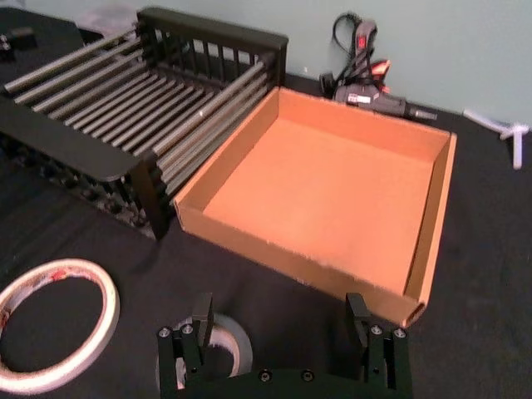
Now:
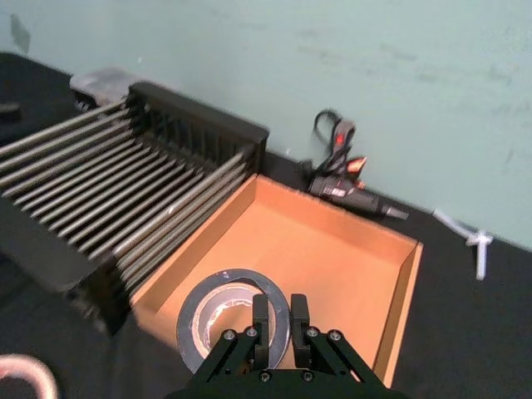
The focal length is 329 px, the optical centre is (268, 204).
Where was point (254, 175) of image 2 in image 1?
[276, 88]
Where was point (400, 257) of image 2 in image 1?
[433, 152]
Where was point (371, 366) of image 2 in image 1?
[413, 249]
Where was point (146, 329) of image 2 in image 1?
[192, 231]
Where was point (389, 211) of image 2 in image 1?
[417, 113]
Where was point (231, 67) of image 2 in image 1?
out of view
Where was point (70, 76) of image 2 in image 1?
[72, 22]
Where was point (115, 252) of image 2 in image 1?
[154, 150]
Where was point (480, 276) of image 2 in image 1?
[517, 165]
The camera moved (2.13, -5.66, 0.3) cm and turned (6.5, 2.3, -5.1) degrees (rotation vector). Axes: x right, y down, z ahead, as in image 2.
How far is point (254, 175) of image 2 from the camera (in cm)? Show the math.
Same point in image 1: (276, 88)
Lens distortion: small
Corrected for the turn = (276, 88) rotated by (-6.5, -2.3, 5.1) degrees = (271, 129)
Disparity in y = 129 - 175 = -46 px
Pixels from centre = 129 - 204 = -75 px
Depth = (focal length * move down - pixels from centre * move ahead) / disparity = (329 * (-5.66) - (-75) * 0.3) / (-46) = (-1862.14 - (-22.5)) / (-46) = -1839.64 / (-46) = 40.0 cm
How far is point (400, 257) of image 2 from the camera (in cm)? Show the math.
Same point in image 1: (433, 152)
Lens distortion: small
Corrected for the turn = (433, 152) rotated by (-6.5, -2.3, 5.1) degrees = (418, 204)
Disparity in y = 204 - 257 = -53 px
Pixels from centre = 204 - 204 = 0 px
Depth = (focal length * move down - pixels from centre * move ahead) / disparity = (329 * (-5.66) - 0 * 0.3) / (-53) = (-1862.14 - 0) / (-53) = -1862.14 / (-53) = 35.1 cm
